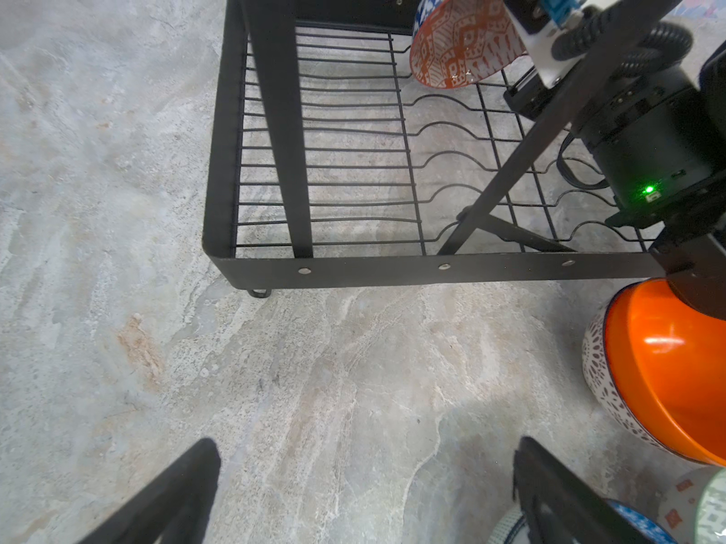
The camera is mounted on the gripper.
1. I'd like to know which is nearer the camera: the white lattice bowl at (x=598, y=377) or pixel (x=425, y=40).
The white lattice bowl at (x=598, y=377)
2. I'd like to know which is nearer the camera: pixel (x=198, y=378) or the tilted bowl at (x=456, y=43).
Pixel (x=198, y=378)
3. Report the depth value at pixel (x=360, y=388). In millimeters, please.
About 231 mm
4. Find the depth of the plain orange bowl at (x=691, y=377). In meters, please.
About 0.226 m
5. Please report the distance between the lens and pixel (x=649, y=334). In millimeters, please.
About 233 mm
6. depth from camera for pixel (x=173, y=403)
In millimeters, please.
About 214 mm
